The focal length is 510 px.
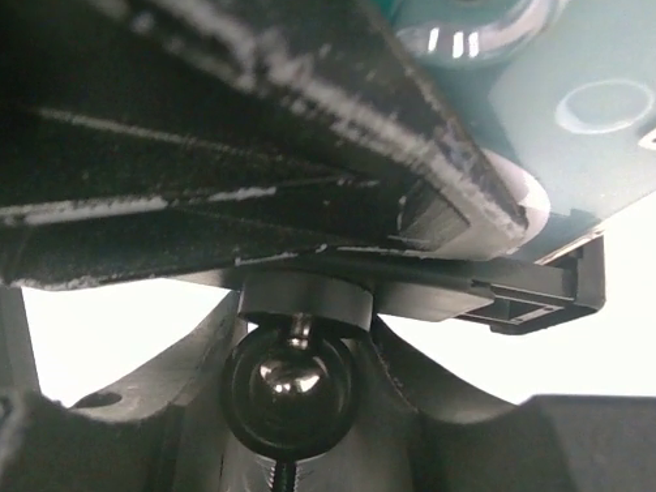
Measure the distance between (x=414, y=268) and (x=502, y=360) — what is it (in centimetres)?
20.5

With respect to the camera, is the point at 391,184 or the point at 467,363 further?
the point at 467,363

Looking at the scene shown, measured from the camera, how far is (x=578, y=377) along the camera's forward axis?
268mm

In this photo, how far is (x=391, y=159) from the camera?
2.25 inches

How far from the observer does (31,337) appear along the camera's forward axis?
0.937 feet

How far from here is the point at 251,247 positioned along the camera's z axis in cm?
7.2

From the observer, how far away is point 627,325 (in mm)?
277

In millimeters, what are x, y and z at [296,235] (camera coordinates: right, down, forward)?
(-5, -2, 74)

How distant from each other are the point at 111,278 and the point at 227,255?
0.63 inches

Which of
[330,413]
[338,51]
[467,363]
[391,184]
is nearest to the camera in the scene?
[338,51]

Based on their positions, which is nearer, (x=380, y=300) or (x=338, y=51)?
(x=338, y=51)

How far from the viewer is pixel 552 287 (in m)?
0.097

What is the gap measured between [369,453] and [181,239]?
4.8 cm

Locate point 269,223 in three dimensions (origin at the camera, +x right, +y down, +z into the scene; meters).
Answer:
(-0.009, -0.003, 0.073)

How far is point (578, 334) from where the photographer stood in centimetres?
27.6

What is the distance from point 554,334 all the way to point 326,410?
0.220 metres

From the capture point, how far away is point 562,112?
60 mm

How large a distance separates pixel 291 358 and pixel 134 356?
8.49 inches

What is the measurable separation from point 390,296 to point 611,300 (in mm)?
231

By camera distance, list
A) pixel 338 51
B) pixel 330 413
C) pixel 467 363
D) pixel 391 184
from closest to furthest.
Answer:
pixel 338 51 < pixel 391 184 < pixel 330 413 < pixel 467 363

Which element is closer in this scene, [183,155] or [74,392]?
[183,155]

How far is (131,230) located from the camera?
69 mm

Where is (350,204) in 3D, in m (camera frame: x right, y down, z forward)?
(0.003, -0.005, 0.067)
